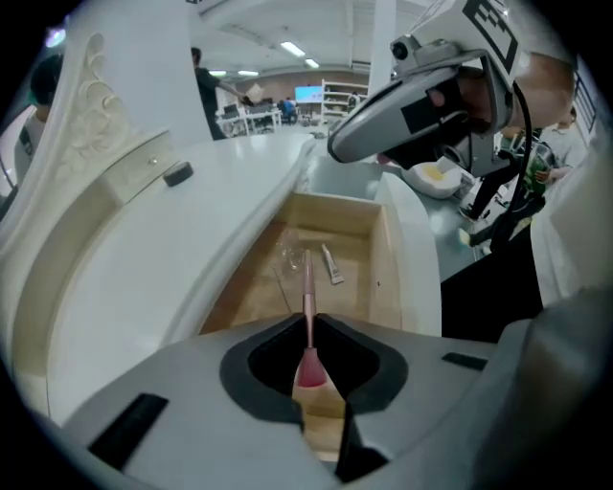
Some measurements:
Q1. Give a pixel on a small tube, and its distance along the optical axis in metres. Don't guess: give 'none' if it isn't shown.
A1. (332, 263), 0.24 m

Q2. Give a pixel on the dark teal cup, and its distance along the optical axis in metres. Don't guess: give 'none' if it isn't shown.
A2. none

Q3. depth from camera for point (331, 287)
In metres, please. A rough figure will do.
A3. 0.22 m.

Q4. is the camera less than 0.4 m away from point (325, 236)
Yes or no?
A4. Yes.

Q5. At which pixel can you see the open drawer, and how far away, in metres? Don't guess: give 'none' if it isn't shown.
A5. (330, 217), 0.27 m

Q6. How much depth separates the slim pink stick at (306, 288) from point (391, 197)? In metres, please. A rough figure will do. Don't guess: give 'none' if it isn't shown.
A6. 0.07 m.

